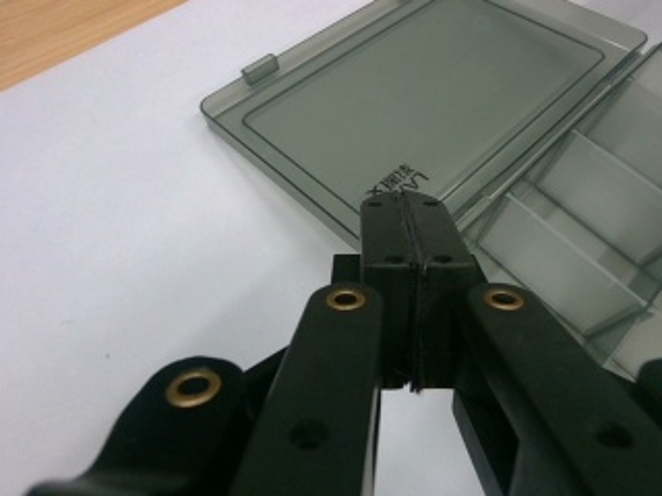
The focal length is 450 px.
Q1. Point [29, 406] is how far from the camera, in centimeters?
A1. 17.1 cm

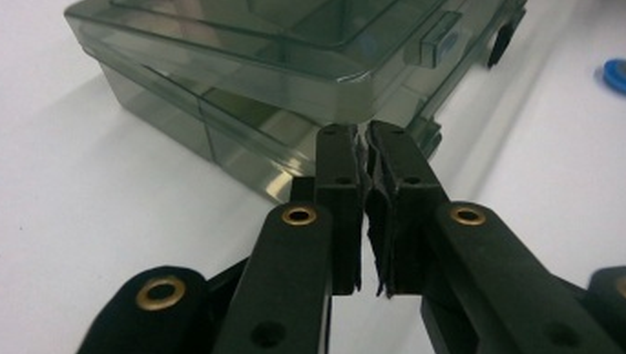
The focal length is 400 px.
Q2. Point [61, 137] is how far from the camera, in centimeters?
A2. 17.7 cm

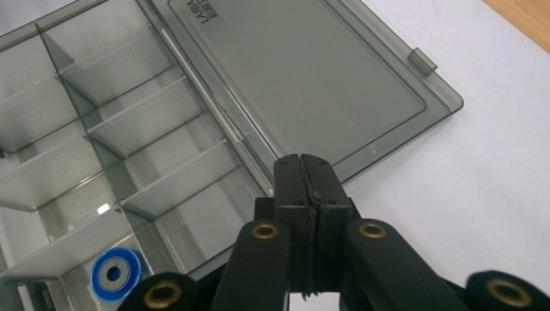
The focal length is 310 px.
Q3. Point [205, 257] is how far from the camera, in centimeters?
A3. 18.3 cm

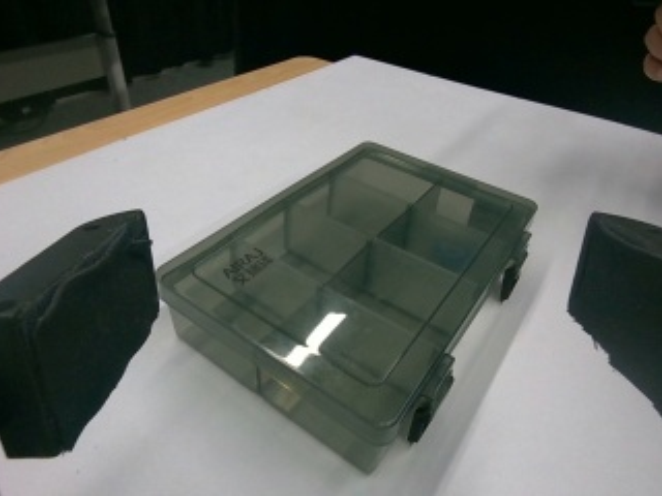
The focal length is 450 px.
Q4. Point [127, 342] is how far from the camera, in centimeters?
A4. 8.0 cm

